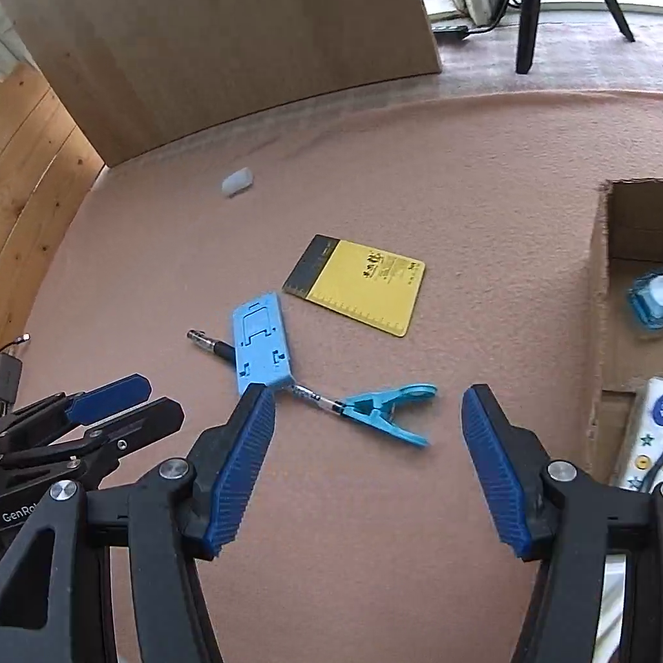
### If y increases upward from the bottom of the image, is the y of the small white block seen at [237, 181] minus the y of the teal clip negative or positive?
Positive.

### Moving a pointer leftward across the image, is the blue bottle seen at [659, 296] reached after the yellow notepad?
No.

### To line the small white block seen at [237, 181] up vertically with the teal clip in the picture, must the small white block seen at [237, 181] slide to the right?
Yes.

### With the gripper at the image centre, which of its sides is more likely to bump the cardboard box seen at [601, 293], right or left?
Right.

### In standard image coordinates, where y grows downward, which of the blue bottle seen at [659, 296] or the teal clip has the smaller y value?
The blue bottle.

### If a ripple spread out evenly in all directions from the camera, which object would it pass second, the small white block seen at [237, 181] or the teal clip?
The small white block.

